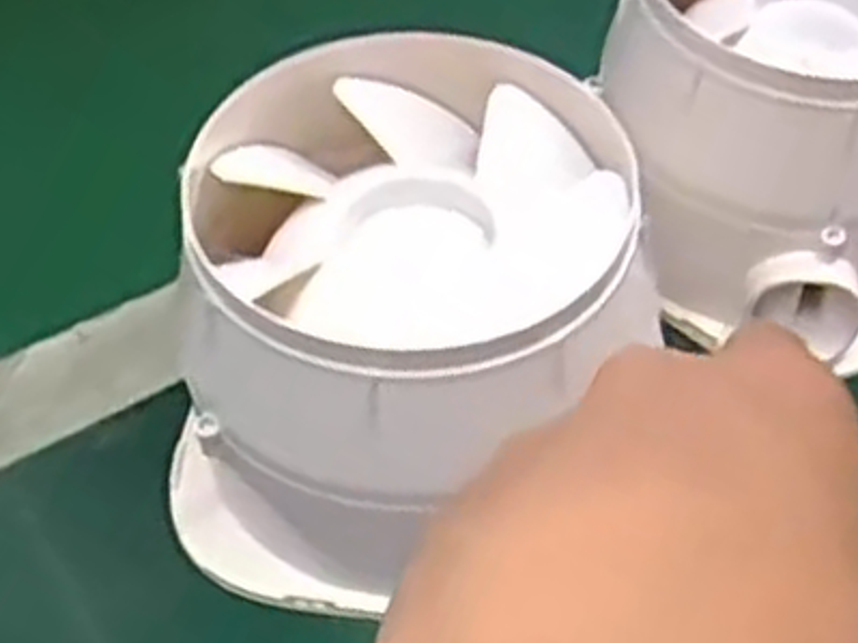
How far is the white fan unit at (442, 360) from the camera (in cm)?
38.6
